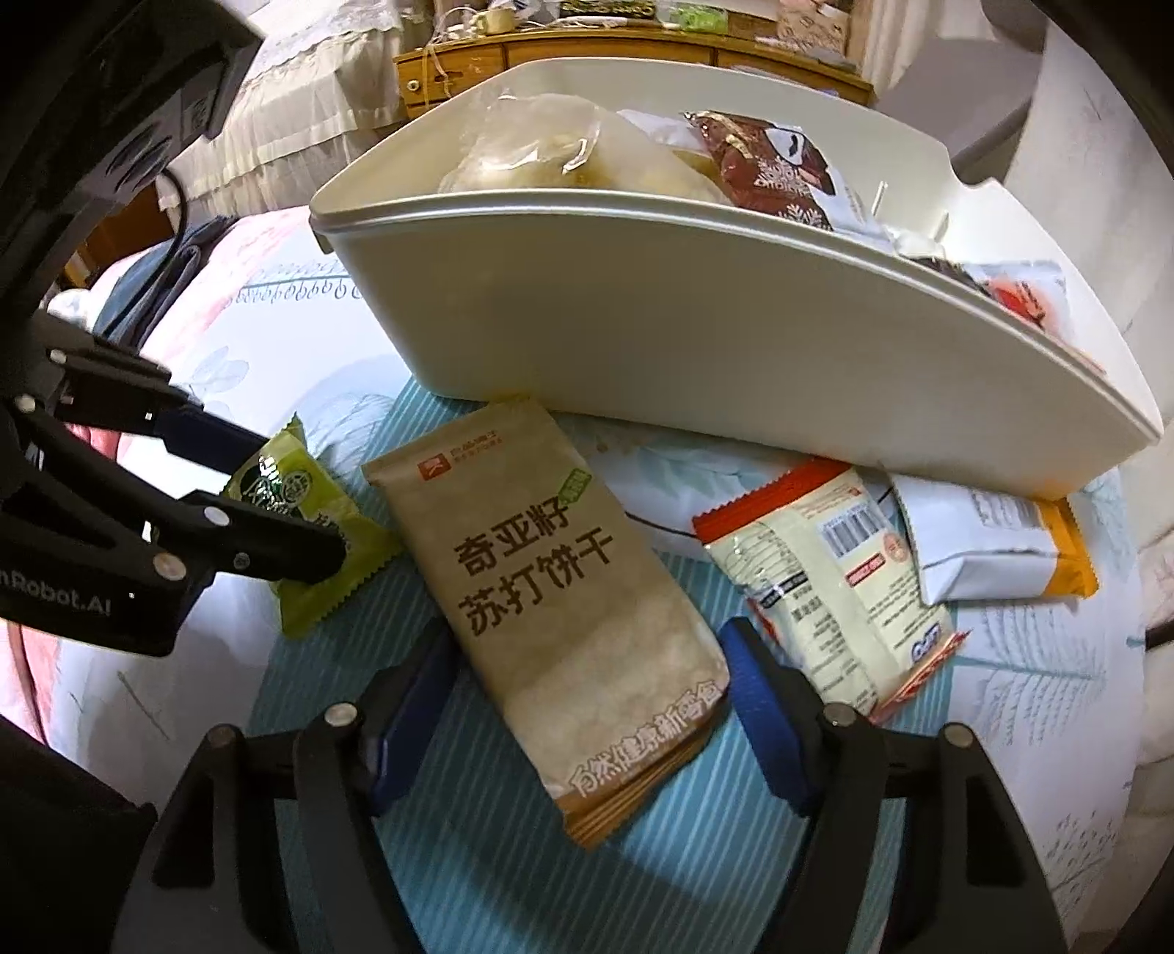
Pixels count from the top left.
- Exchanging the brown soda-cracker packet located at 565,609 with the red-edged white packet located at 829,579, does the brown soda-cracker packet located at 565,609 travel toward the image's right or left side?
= right
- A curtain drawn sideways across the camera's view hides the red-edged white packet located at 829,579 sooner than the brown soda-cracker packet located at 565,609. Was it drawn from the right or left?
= right
